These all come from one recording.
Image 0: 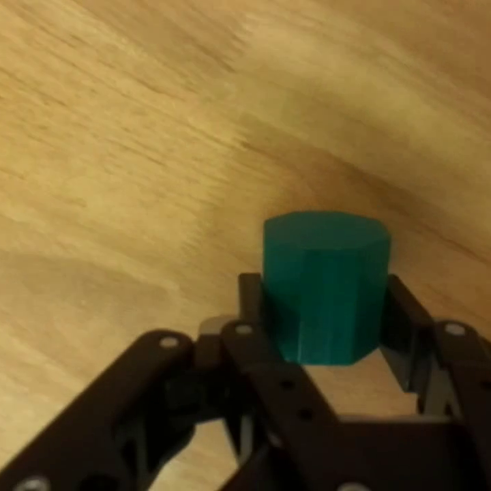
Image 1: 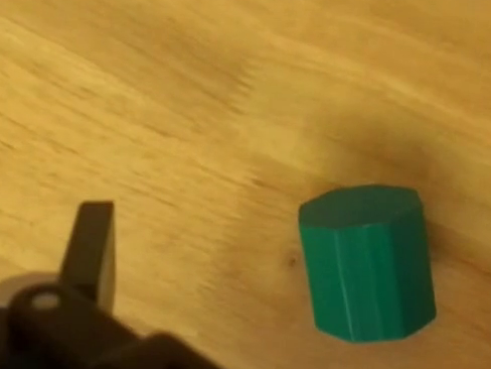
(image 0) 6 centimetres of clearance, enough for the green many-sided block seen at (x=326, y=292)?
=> Yes
